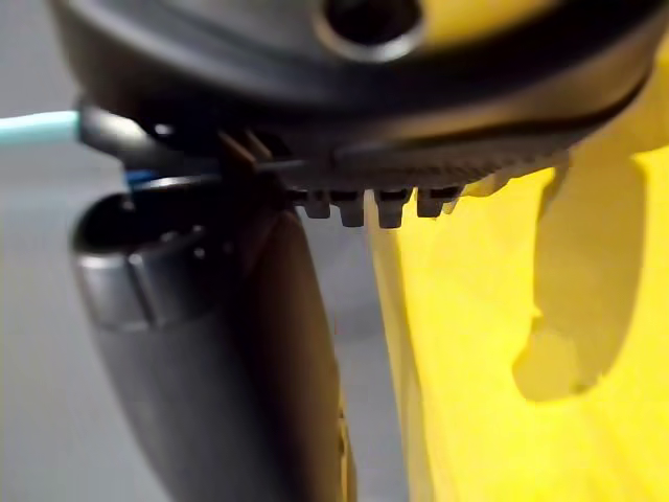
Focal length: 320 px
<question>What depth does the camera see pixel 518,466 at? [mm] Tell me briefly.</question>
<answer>In this image, the depth of pixel 518,466 is roughly 154 mm.</answer>
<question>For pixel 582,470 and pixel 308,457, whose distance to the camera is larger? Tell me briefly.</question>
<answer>When pixel 582,470 and pixel 308,457 are compared by camera distance, the farther is pixel 582,470.</answer>
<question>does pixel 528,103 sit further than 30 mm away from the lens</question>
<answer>yes</answer>
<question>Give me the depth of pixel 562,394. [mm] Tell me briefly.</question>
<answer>The range from the camera to pixel 562,394 is 121 mm.</answer>
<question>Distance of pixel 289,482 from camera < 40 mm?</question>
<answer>no</answer>
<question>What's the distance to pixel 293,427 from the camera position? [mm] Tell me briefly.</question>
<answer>Pixel 293,427 sits 61 mm from the camera.</answer>
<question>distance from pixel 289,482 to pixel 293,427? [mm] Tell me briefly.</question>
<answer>The actual distance between pixel 289,482 and pixel 293,427 is close to 11 mm.</answer>
